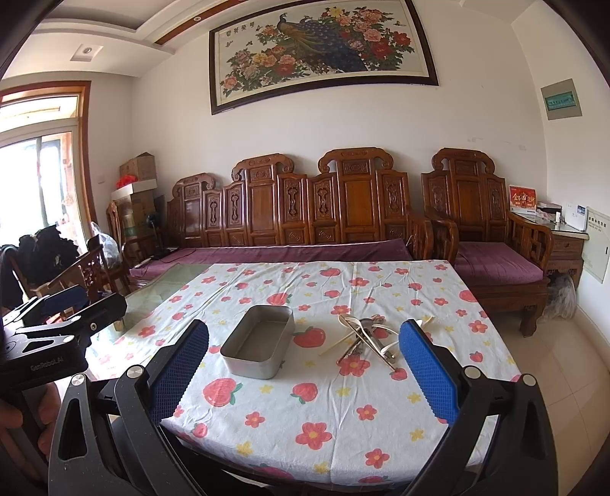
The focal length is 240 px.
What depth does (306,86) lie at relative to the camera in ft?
4.543

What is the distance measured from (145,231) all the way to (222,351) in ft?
6.215

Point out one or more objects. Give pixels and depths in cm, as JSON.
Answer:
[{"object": "wooden armchair", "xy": [492, 237], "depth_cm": 125.2}]

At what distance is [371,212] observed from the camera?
150.5 centimetres

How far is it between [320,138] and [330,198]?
17.76 inches

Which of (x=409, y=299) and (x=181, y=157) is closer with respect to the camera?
(x=409, y=299)

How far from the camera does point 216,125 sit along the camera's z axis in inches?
65.57

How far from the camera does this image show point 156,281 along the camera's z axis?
0.984 meters

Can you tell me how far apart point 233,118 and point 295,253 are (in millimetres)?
1221

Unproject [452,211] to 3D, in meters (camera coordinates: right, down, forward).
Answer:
(1.003, -0.307, 1.339)

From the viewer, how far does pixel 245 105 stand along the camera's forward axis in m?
1.552

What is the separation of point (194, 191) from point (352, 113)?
1447 mm

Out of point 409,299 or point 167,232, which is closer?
point 409,299

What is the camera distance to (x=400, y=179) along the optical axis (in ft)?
4.657

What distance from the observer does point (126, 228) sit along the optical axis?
5.667ft

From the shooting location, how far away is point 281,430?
0.314 meters

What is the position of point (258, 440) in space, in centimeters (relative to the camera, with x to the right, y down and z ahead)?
(-7.5, 30.1, 29.6)

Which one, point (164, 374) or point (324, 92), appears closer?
point (164, 374)
